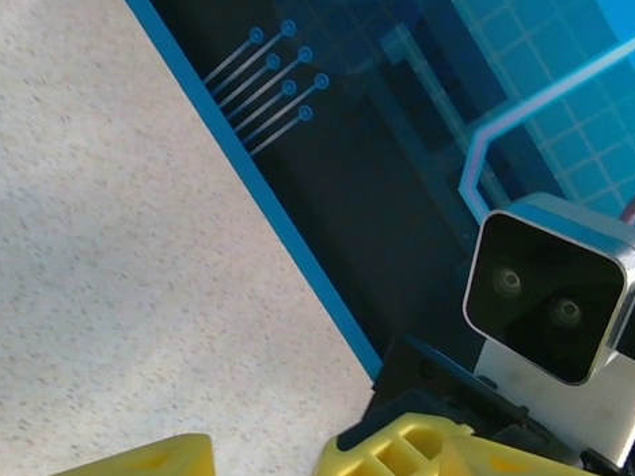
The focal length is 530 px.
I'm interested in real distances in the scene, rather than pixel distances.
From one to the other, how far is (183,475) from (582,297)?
0.364ft

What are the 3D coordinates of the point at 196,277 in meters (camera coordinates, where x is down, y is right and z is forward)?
(0.037, -0.114, 0.496)

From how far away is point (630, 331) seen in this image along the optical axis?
0.139 meters

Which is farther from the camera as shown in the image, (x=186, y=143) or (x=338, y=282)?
(x=338, y=282)

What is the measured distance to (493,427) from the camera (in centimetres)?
15.8

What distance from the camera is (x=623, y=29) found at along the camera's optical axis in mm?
525

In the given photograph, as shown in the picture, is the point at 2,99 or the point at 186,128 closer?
the point at 2,99

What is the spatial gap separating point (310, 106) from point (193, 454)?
2.011ft

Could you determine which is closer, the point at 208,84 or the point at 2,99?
the point at 2,99

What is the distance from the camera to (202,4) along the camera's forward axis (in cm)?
67.7

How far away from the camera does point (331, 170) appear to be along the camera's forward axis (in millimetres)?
673

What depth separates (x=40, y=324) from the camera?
1.152 ft

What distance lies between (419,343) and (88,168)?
371 mm

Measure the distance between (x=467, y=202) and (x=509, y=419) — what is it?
0.491 metres

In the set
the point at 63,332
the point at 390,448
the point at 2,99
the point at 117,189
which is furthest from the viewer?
the point at 117,189

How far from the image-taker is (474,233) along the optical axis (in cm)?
63.2

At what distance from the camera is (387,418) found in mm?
148

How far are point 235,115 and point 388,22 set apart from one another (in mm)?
227

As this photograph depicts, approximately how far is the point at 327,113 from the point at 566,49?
269 mm

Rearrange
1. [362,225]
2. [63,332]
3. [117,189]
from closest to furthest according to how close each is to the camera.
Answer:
1. [63,332]
2. [117,189]
3. [362,225]

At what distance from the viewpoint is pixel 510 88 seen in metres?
0.576

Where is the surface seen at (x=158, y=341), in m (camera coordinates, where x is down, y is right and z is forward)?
(0.084, -0.129, 0.424)

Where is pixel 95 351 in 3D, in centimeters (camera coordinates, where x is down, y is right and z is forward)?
(8.2, -16.0, 37.5)
